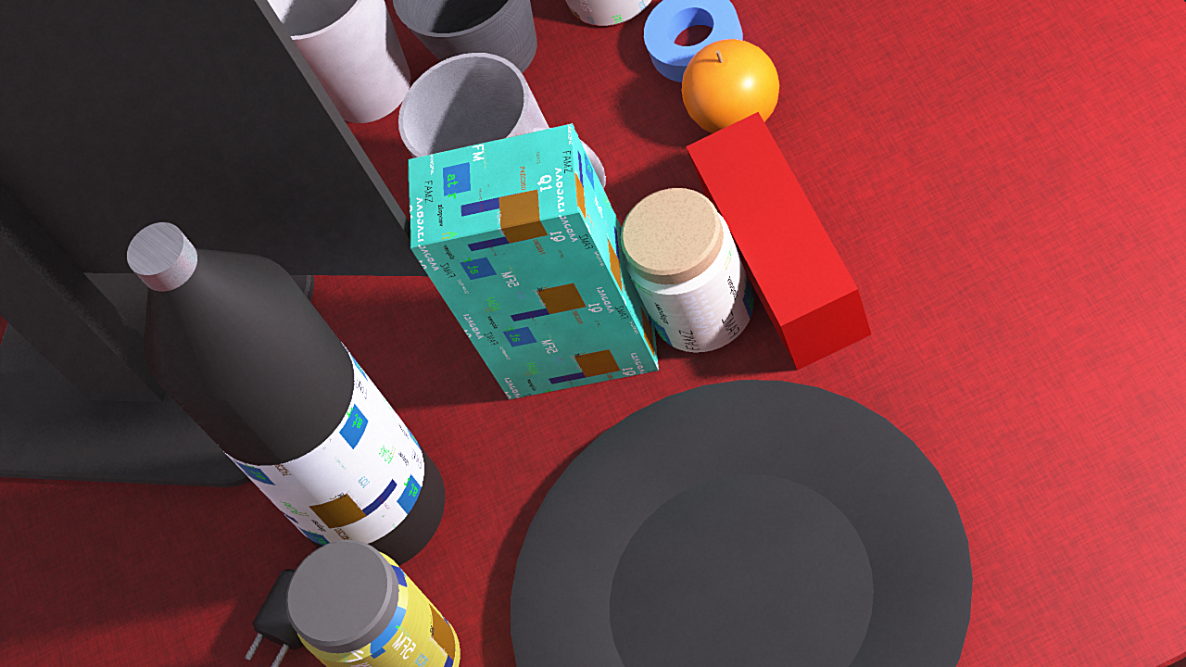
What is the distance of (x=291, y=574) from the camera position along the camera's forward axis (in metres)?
1.205

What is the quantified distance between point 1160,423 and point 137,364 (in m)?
0.627

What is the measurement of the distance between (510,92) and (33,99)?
332 millimetres

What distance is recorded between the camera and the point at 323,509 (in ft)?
3.744

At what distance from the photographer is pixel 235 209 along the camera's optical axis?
44.08 inches

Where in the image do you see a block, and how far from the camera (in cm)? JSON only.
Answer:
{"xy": [780, 241], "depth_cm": 119.3}

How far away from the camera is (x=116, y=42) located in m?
0.988

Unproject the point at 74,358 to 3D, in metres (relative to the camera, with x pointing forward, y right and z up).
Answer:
(1.271, -0.327, -0.015)

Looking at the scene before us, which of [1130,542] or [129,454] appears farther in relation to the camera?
[129,454]

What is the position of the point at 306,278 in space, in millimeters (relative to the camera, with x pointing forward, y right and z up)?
(1330, -189, 36)

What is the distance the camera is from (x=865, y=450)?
116.0cm

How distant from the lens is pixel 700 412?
3.934ft

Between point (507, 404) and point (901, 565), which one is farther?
point (507, 404)

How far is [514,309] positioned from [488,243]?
0.072 m

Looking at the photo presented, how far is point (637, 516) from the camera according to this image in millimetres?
1186

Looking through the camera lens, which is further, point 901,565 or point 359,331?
point 359,331

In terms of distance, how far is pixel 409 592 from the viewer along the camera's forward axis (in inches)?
43.34

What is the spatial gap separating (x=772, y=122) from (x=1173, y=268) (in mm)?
275
